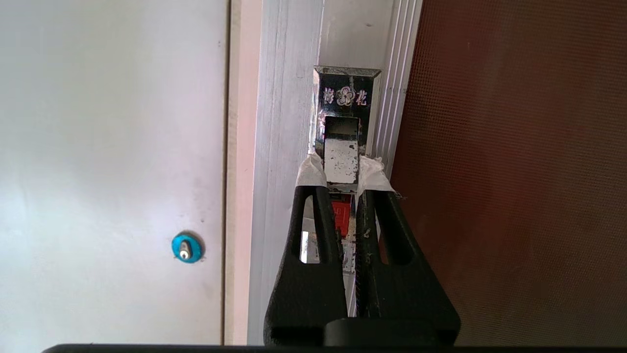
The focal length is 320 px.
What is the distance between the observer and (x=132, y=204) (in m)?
0.457
